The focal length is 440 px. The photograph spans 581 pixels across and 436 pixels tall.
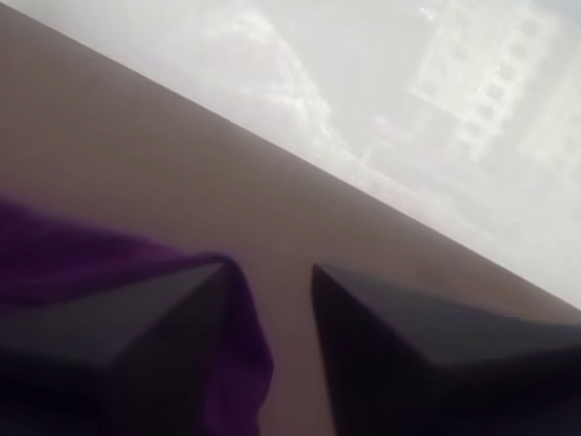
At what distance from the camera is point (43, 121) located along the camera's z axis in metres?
0.273

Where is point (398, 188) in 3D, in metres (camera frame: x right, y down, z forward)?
(0.135, -0.034, 0.542)

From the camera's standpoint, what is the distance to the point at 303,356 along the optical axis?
220mm

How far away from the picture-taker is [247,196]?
277mm

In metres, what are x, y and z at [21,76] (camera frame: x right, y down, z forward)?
(-0.217, -0.108, 0.295)

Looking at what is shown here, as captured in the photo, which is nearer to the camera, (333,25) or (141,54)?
(333,25)

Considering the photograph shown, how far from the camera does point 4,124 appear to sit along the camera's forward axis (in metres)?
0.262

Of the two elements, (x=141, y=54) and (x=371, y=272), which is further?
(x=141, y=54)

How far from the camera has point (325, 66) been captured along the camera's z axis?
48.3 centimetres

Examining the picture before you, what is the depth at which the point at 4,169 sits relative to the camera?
0.787 ft

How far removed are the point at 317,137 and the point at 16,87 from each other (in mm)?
363

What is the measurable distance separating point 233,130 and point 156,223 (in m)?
0.100

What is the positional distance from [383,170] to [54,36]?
399 millimetres

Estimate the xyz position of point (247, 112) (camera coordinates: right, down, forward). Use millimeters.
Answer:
(-57, -140, 579)

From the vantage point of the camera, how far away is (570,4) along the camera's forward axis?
0.318 metres

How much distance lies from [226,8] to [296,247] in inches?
14.24

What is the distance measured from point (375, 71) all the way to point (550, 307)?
1.003 ft

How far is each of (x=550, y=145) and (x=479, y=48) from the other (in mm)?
130

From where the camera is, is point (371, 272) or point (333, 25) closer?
point (371, 272)

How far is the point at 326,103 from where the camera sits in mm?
514

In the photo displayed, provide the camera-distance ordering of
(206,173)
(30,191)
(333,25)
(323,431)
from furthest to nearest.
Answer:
1. (333,25)
2. (206,173)
3. (30,191)
4. (323,431)

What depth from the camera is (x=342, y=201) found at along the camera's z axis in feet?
0.968

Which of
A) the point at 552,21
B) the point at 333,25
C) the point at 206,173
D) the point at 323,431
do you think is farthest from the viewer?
the point at 333,25
